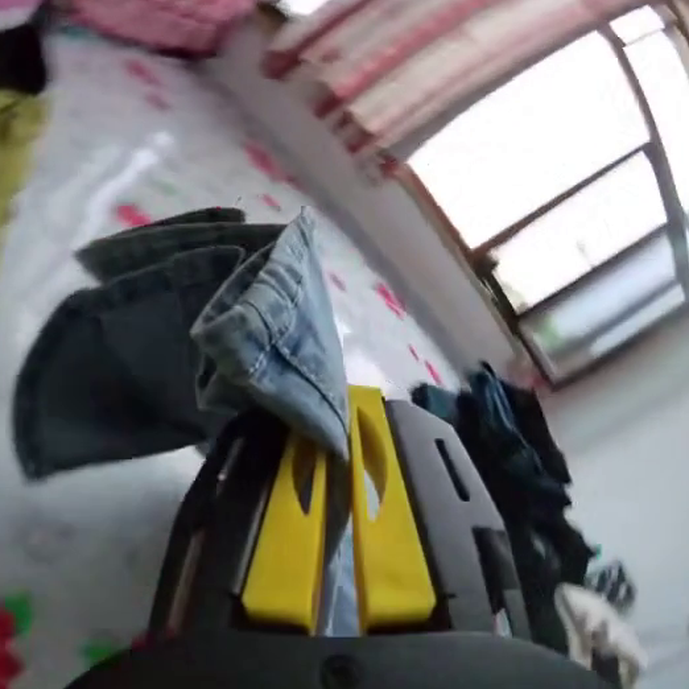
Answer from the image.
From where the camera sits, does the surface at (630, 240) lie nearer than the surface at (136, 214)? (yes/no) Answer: no
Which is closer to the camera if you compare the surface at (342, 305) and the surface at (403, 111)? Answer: the surface at (342, 305)
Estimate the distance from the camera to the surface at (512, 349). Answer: 2.29 m
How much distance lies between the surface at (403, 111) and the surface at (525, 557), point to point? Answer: 1.93 m
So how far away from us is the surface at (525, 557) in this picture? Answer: 0.92 m
